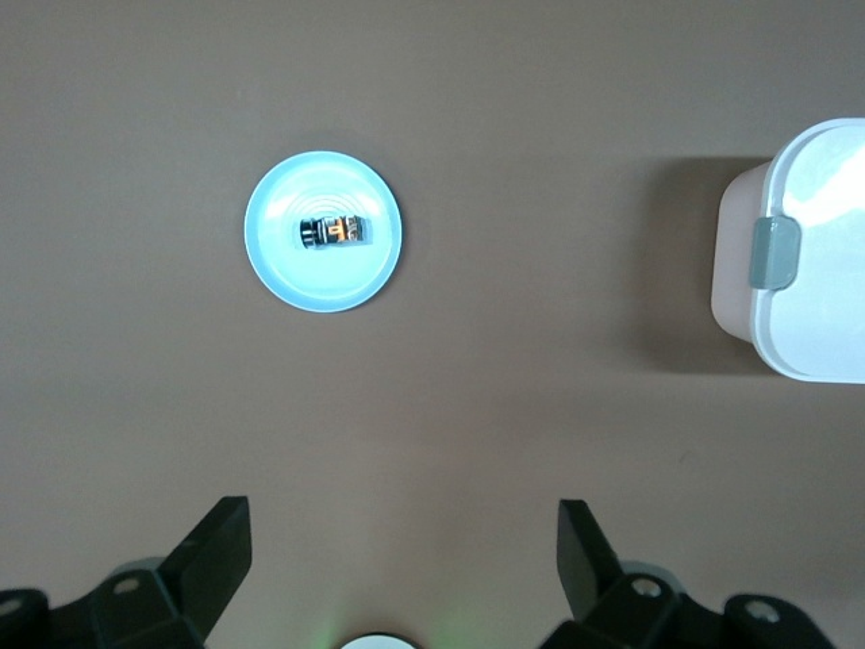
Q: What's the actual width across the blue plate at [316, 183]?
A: 7.2 inches
